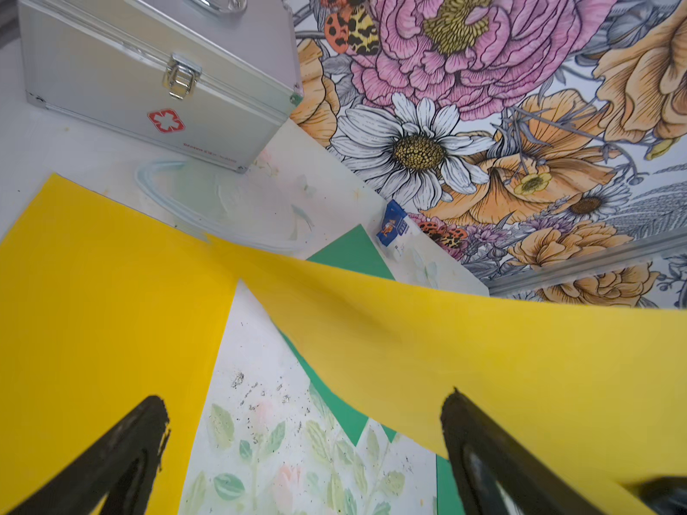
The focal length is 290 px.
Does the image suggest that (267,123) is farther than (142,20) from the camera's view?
Yes

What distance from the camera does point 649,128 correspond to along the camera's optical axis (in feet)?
1.830

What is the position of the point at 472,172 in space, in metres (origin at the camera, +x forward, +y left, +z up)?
(0.646, -0.268, 0.170)

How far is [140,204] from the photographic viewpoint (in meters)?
0.308

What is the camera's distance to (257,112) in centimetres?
33.3

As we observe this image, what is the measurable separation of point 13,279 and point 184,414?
0.619 ft

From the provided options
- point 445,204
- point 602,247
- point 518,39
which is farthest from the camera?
point 602,247

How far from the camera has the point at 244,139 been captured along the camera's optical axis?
0.365 m

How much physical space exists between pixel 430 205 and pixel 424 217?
4.2cm

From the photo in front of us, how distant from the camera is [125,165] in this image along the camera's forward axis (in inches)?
12.16

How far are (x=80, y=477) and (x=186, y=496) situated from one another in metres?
0.273

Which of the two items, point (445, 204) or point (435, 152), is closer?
point (435, 152)

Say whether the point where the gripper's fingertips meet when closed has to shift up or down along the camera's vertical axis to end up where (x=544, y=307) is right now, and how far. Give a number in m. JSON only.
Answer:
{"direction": "up", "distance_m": 0.032}

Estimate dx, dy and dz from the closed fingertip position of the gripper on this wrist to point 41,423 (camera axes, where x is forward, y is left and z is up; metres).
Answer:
(0.108, 0.228, -0.076)

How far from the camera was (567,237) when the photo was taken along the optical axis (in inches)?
31.26

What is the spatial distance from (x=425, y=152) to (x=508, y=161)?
166mm

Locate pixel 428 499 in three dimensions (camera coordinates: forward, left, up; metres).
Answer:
(0.480, -0.128, -0.352)

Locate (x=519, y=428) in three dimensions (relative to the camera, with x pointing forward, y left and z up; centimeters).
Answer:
(13.9, -7.6, -7.0)

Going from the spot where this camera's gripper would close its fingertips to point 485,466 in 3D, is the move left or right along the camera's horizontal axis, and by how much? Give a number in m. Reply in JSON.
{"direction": "right", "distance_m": 0.051}

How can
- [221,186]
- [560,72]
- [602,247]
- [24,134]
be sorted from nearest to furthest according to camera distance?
[24,134]
[221,186]
[560,72]
[602,247]

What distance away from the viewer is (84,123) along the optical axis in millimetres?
291

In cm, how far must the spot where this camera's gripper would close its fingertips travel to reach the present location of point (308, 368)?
31.9

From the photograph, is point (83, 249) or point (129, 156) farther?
point (129, 156)

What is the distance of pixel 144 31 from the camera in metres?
0.228

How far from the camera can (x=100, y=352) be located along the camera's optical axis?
24.3cm

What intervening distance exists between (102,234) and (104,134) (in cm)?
12.1

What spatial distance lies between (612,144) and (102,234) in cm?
81.3
